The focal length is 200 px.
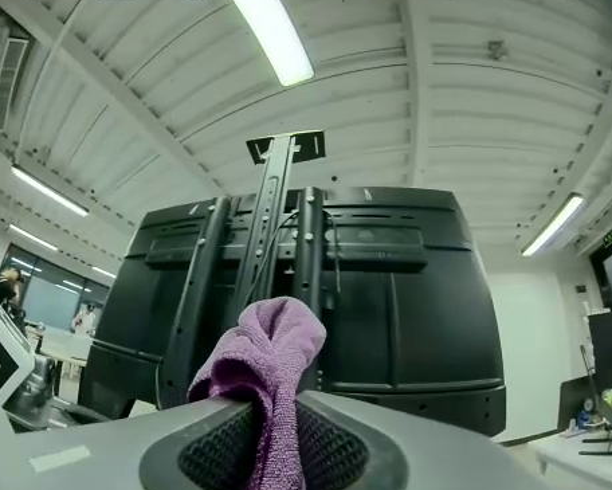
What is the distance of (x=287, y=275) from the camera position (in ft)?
1.242

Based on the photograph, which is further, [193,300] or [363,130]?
[363,130]

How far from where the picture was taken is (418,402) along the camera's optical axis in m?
0.287

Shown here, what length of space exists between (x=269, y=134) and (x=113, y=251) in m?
4.082

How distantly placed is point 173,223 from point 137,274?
217 mm

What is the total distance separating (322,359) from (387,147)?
6.346 feet

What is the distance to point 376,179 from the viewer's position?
2099 millimetres

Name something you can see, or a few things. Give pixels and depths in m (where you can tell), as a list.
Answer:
- cloth (267,384)
- screen (399,304): 0.409 m

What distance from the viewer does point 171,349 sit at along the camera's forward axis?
26.5 cm

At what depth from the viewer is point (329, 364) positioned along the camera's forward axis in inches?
13.64

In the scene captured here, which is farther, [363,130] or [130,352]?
[363,130]

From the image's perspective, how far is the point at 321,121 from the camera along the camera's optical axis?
1.615 m

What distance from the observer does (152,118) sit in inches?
53.64

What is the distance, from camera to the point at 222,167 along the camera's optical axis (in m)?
1.961

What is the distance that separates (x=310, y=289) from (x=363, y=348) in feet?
0.584

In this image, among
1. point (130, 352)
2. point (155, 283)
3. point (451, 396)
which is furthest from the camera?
point (155, 283)

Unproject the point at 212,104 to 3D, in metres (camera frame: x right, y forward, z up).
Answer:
(-0.695, 1.433, 1.167)

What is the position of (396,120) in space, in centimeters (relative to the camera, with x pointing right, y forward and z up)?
(74.1, 156.0, 102.7)
